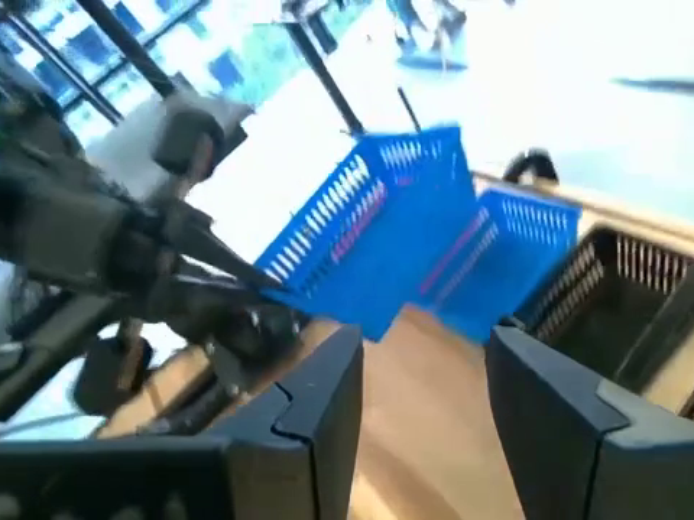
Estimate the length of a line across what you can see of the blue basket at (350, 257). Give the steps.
Actual size ~ 17.9 cm
Edges: (308, 312), (454, 127)
Apparent size = sqrt((454 - 308)**2 + (312 - 127)**2) = 236 px
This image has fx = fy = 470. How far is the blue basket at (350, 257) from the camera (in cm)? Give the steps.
Depth = focal length * actual size / apparent size = 470 * 17.9 / 236 = 35.6 cm
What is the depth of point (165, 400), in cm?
66.5
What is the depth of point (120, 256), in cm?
25.6
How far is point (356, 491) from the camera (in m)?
0.455
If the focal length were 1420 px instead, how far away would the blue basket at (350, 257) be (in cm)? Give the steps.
Depth = focal length * actual size / apparent size = 1420 * 17.9 / 236 = 107.7 cm
